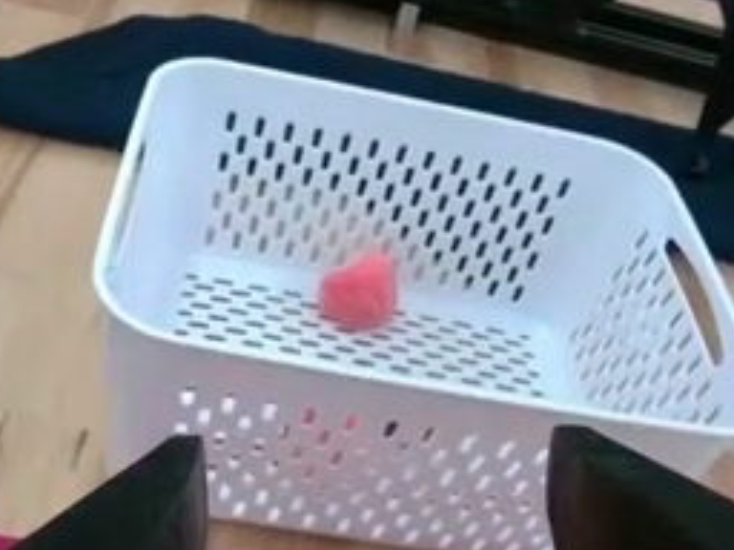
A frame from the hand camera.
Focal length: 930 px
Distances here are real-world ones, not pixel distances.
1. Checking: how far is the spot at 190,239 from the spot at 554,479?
~289 mm
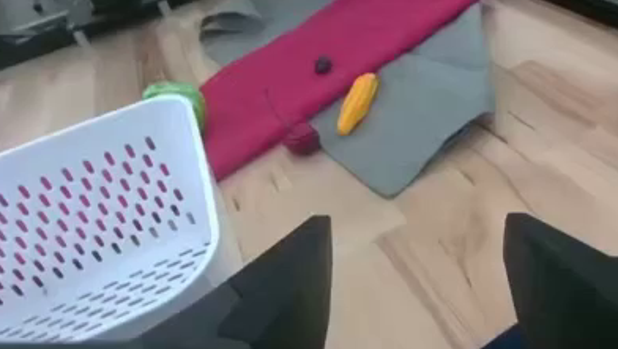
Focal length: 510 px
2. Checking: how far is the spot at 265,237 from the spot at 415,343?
~113 mm
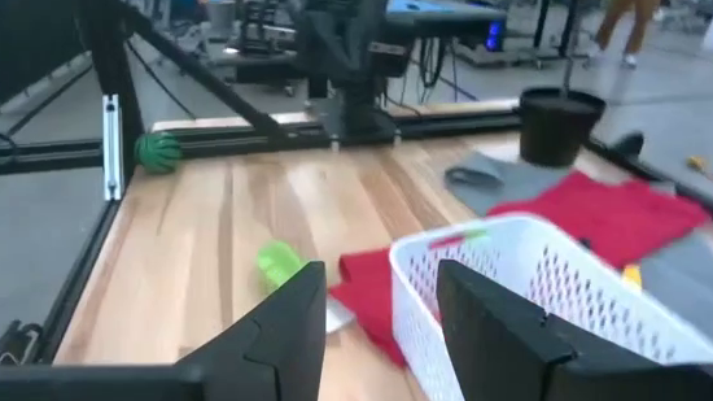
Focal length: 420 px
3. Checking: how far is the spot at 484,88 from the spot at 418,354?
~3711 mm
